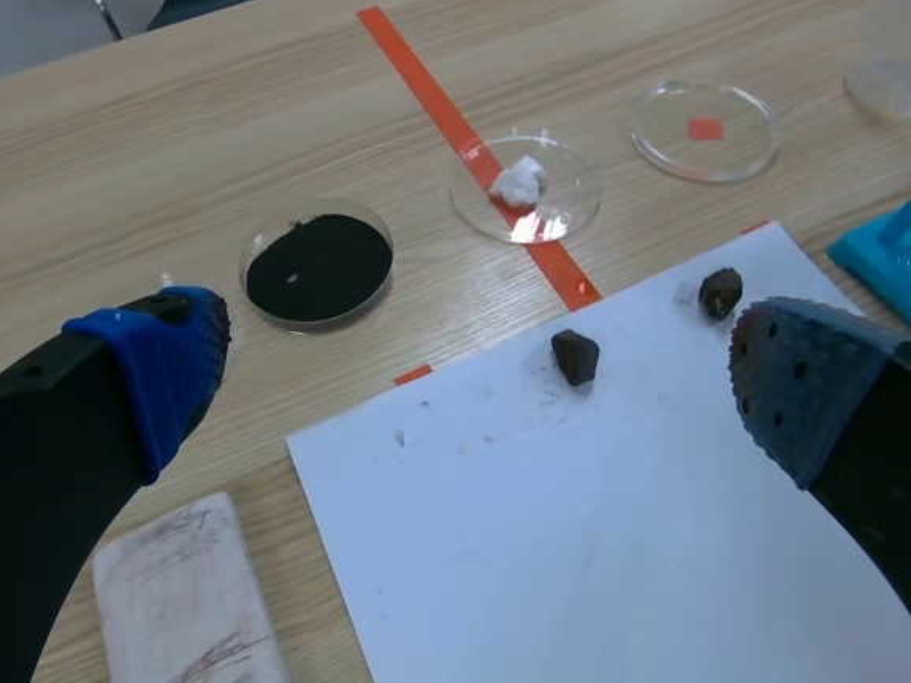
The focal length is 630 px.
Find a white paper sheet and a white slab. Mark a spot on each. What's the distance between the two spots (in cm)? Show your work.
White paper sheet: at (580, 542), depth ≈ 26.9 cm
White slab: at (182, 596), depth ≈ 25.1 cm
Gap in the image plane ≈ 16.7 cm
Depth gap = 26.9 - 25.1 = 1.8 cm
Total distance = √(gap in the image plane² + depth gap²) = √(16.7² + 1.8²) = 16.8 cm
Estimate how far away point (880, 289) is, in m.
0.317
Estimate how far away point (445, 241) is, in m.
0.366
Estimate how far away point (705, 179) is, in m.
0.380
